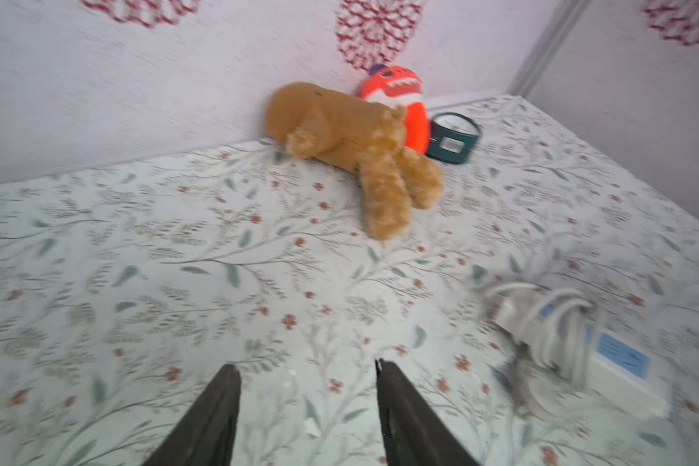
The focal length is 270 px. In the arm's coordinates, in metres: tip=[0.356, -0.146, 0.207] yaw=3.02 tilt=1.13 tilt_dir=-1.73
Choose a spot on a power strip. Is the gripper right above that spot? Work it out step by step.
Power strip: at (599, 360)
Where the gripper would land: (300, 419)
Offset right in the image ~ 0.276 m
Offset up in the image ~ 0.040 m
Image right, in the arm's axes = (cos(yaw), sin(yaw)) = (cos(3.02), sin(3.02)) = (-0.993, 0.121)
Image up, in the arm's axes = (-sin(yaw), cos(yaw)) = (-0.121, -0.993)
Move = offset right * image right + offset up * image up = 0.276 * (-0.993, 0.121) + 0.040 * (-0.121, -0.993) = (-0.279, -0.006) m
New position = tip + move = (0.356, -0.146) + (-0.279, -0.006) = (0.077, -0.152) m
Length of the move = sqrt((-0.279)**2 + (-0.006)**2) = 0.279 m
Lined up (within 0.02 m)? 0.279 >= 0.02, so no
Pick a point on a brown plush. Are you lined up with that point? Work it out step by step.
Brown plush: at (327, 124)
Where the gripper would land: (300, 419)
Offset right in the image ~ 0.025 m
Offset up in the image ~ 0.316 m
Image right, in the arm's axes = (cos(yaw), sin(yaw)) = (cos(3.02), sin(3.02)) = (-0.993, 0.121)
Image up, in the arm's axes = (-sin(yaw), cos(yaw)) = (-0.121, -0.993)
Move = offset right * image right + offset up * image up = 0.025 * (-0.993, 0.121) + 0.316 * (-0.121, -0.993) = (-0.063, -0.311) m
New position = tip + move = (0.356, -0.146) + (-0.063, -0.311) = (0.293, -0.457) m
Length of the move = sqrt((-0.063)**2 + (-0.311)**2) = 0.317 m
Lined up (within 0.02 m)? 0.317 >= 0.02, so no
